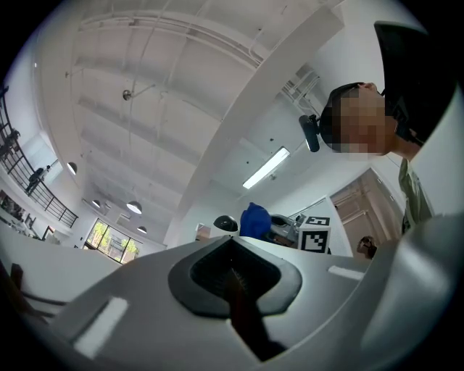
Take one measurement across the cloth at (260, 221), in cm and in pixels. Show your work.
Physical size ≈ 7.9 cm
Endpoints: (241, 218), (271, 223)
Size in pixels = √((271 − 241)² + (223 − 218)²) = 30 px
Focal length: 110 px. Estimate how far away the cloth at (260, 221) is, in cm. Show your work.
Distance = focal length × physical size / size in pixels = 110 × 7.9 / 30 = 29.0 cm
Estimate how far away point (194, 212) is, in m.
2.987
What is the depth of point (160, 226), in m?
4.882
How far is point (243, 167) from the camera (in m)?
3.023
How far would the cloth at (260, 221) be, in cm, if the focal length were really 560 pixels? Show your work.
Distance = focal length × physical size / size in pixels = 560 × 7.9 / 30 = 147.5 cm
